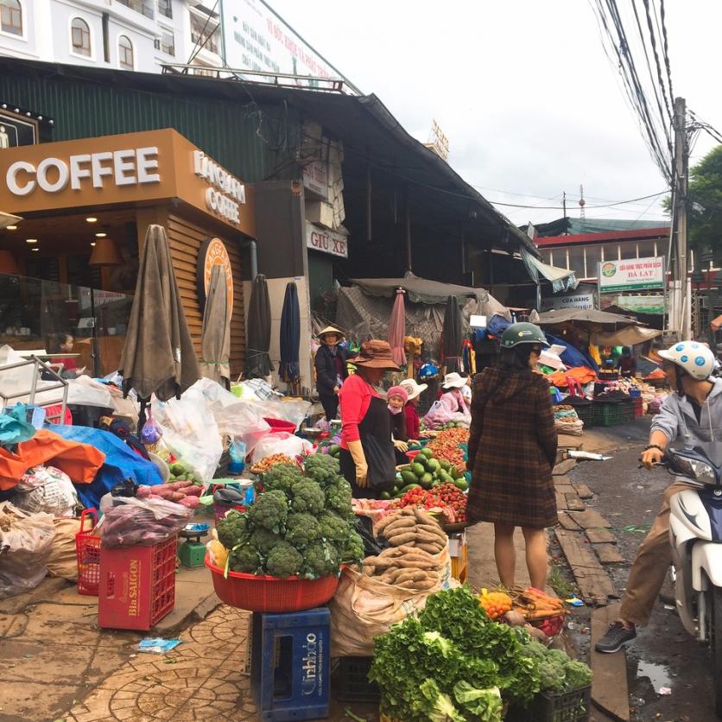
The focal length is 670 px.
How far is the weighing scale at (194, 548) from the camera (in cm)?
555.9
